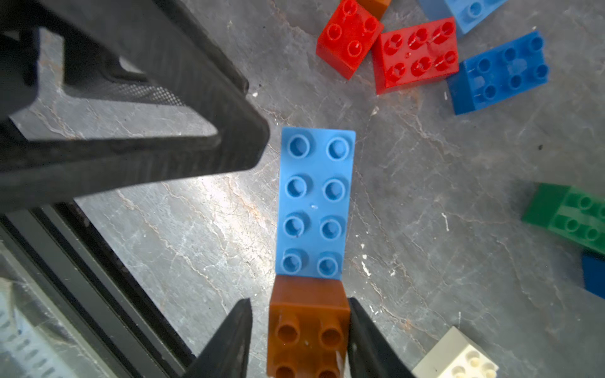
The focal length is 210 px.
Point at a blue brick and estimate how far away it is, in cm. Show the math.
Pixel: (316, 163)
Endpoints: (308, 276), (319, 129)
Apparent size = sqrt((319 - 308)^2 + (276 - 129)^2) = 147 px
Actual size ≈ 6.1 cm
Depth = focal length * actual size / apparent size = 210 * 6.1 / 147 = 8.7 cm
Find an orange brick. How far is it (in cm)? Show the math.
Pixel: (309, 311)
Endpoints: (269, 326), (348, 330)
Apparent size = sqrt((348 - 269)^2 + (330 - 326)^2) = 79 px
Actual size ≈ 3.0 cm
Depth = focal length * actual size / apparent size = 210 * 3.0 / 79 = 8.0 cm
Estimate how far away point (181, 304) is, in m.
0.19
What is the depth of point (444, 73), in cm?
13.9
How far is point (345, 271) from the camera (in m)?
0.18
